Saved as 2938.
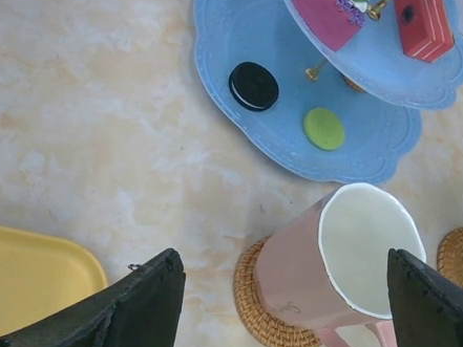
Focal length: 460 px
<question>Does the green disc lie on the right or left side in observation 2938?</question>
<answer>right</answer>
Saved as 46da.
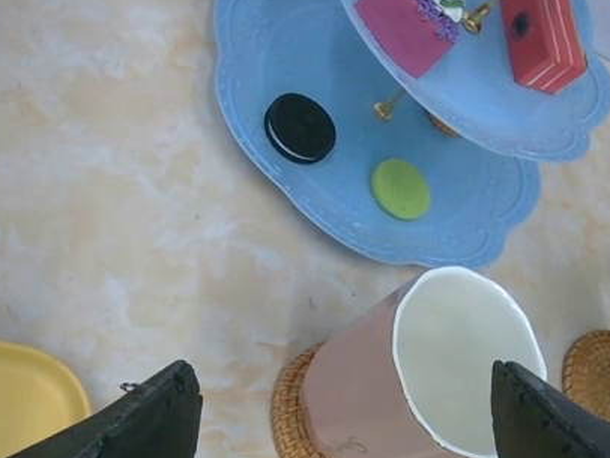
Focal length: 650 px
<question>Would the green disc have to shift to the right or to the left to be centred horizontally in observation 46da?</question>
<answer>left</answer>
